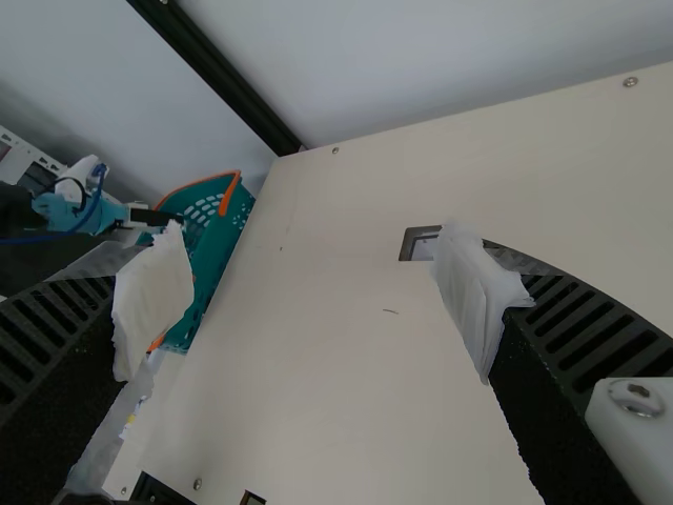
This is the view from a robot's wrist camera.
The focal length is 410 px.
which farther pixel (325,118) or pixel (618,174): pixel (325,118)
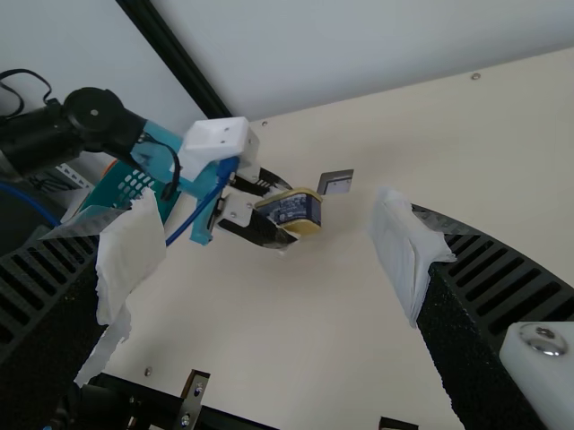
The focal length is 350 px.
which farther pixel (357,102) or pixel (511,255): pixel (357,102)
